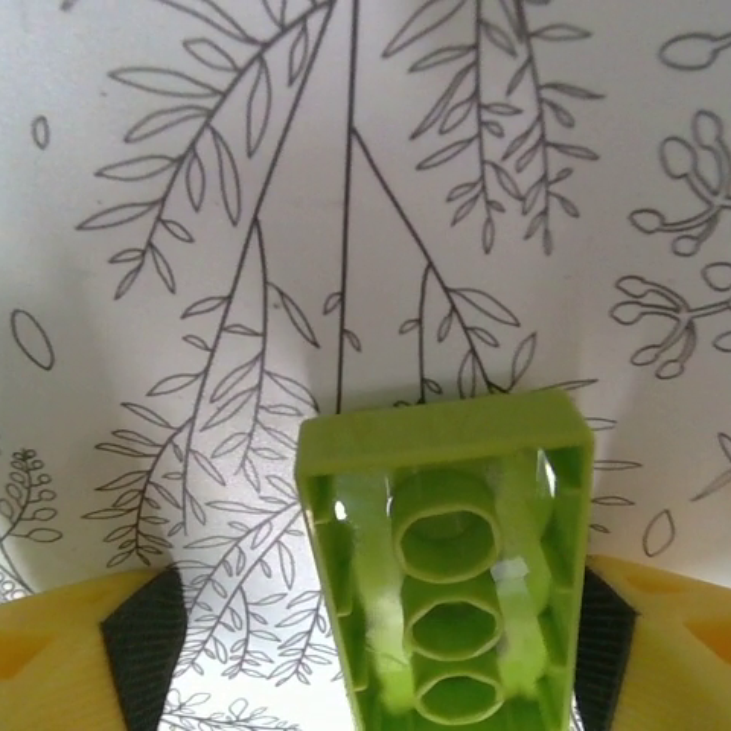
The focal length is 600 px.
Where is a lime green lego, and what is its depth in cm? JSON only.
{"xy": [446, 509], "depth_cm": 7.0}
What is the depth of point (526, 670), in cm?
9.1
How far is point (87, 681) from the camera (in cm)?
6.3
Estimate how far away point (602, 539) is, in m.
0.088
